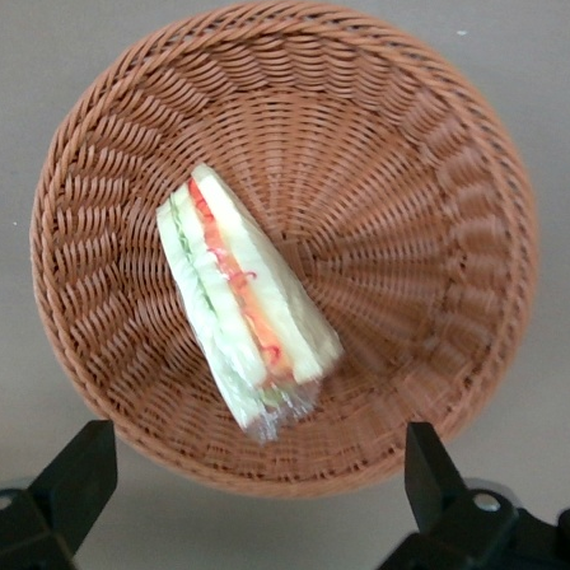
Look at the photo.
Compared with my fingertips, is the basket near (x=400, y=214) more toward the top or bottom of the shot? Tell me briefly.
The basket near (x=400, y=214) is nearer the top of the shot than the fingertips.
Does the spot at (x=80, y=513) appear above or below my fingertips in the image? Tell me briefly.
The spot at (x=80, y=513) appears below the fingertips in the image.
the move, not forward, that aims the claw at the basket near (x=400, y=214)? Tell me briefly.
That's 7.7 cm right and 6.2 cm up.
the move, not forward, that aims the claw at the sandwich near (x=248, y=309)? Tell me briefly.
That's 1.3 cm left and 2.0 cm up.
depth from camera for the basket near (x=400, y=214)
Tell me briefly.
31.7 cm from the camera.
